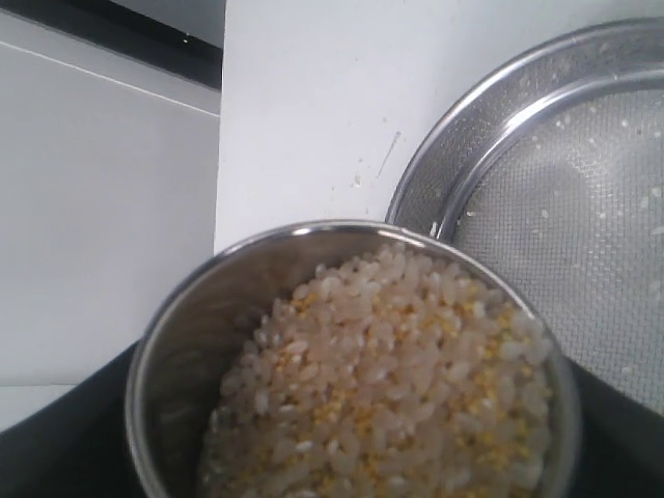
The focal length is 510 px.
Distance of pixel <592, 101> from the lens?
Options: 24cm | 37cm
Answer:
24cm
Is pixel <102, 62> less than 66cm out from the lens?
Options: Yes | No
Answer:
No
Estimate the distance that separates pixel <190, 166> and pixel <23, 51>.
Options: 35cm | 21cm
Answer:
35cm
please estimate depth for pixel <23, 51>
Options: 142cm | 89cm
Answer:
89cm
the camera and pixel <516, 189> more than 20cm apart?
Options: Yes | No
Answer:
Yes
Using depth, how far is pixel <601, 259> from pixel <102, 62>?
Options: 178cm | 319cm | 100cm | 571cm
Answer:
100cm
